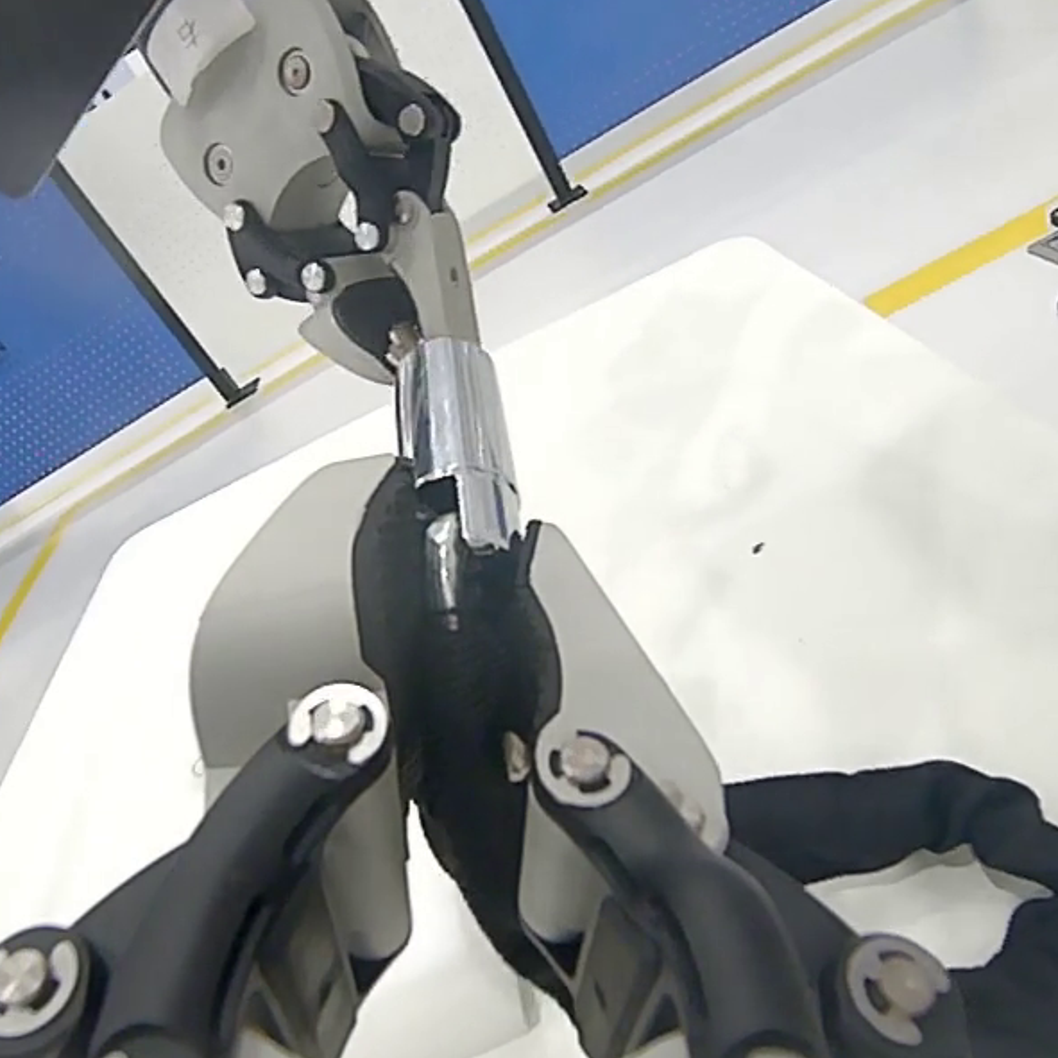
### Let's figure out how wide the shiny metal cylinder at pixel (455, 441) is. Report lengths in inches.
0.6

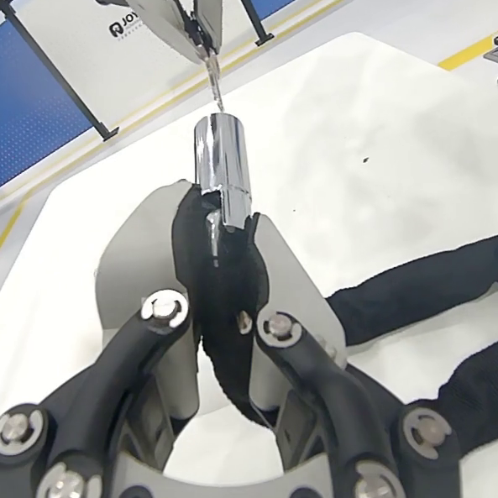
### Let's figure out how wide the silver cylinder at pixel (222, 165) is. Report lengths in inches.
0.7

